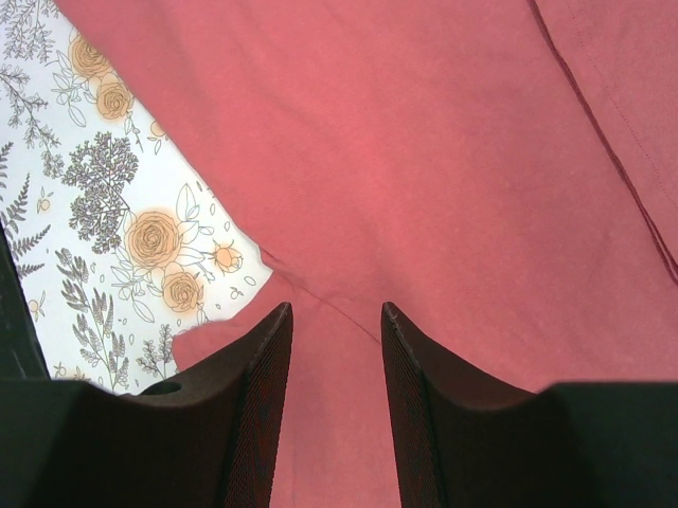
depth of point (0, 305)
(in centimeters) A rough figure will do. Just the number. 30
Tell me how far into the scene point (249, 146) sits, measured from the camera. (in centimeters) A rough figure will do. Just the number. 27
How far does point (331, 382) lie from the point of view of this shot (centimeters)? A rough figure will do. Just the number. 26
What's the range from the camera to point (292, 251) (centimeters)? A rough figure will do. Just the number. 26
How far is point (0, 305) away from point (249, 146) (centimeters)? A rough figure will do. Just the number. 22
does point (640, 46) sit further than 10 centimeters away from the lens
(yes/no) yes
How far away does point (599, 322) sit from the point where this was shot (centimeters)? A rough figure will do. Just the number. 24
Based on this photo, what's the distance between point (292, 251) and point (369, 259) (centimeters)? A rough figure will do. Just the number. 5
